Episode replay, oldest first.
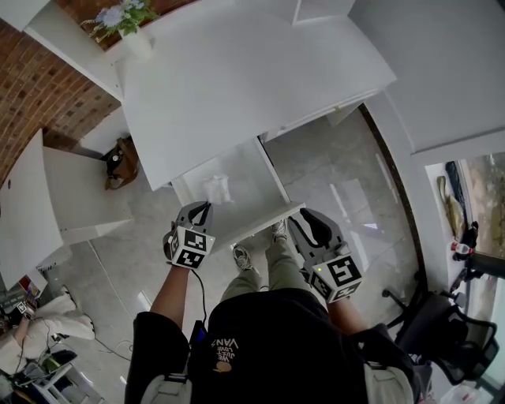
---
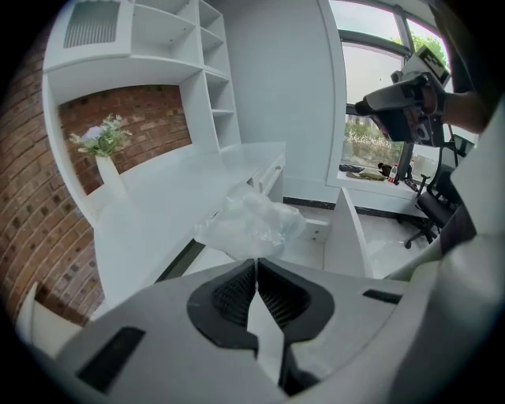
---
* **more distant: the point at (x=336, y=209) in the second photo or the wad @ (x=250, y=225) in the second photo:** The point at (x=336, y=209) in the second photo
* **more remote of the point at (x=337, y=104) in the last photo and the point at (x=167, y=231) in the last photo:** The point at (x=337, y=104) in the last photo
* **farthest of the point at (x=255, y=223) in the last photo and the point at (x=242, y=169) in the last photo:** The point at (x=242, y=169) in the last photo
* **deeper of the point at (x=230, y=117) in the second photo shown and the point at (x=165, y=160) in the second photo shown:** The point at (x=230, y=117) in the second photo shown
